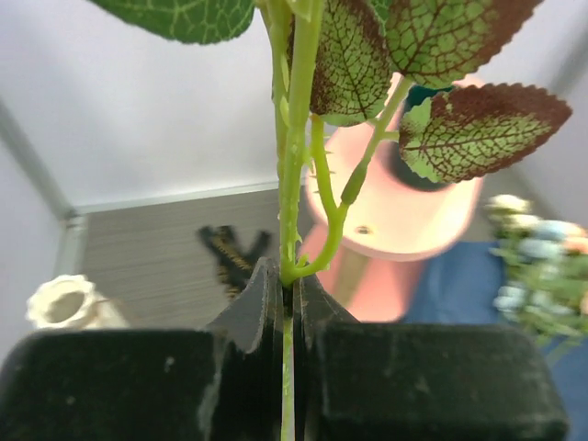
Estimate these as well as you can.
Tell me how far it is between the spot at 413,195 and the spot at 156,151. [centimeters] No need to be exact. Roughly 59 centimeters
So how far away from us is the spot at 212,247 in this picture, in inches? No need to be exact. Roughly 30 inches
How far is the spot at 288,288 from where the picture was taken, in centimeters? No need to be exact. Roughly 13 centimeters
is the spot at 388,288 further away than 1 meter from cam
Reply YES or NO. NO
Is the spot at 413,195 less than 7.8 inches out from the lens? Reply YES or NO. NO
